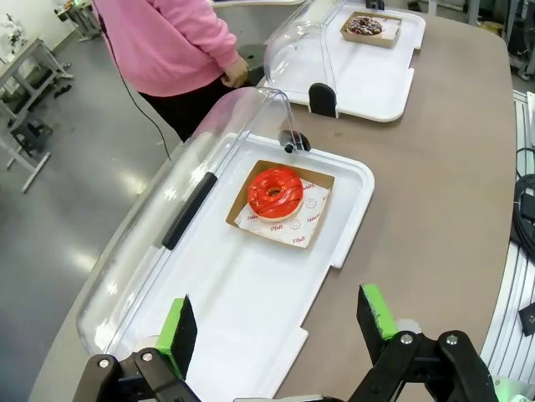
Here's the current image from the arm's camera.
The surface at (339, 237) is 1.5 cm above the table.
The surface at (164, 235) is 19.7 cm above the table.
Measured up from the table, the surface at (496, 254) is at 0.0 cm.
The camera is 44.4 cm above the table.
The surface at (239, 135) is 18.7 cm above the table.
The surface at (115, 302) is 18.1 cm above the table.
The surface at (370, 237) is 0.0 cm above the table.
